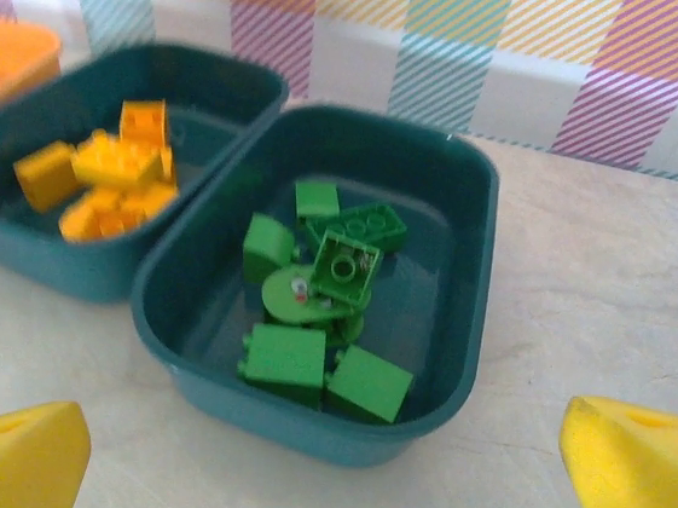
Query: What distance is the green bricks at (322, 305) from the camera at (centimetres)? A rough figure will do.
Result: It's about 26 cm away.
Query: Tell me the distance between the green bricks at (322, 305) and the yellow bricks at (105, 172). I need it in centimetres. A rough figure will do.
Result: About 17 cm.
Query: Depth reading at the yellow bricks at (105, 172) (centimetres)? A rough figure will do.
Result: About 30 cm from the camera.
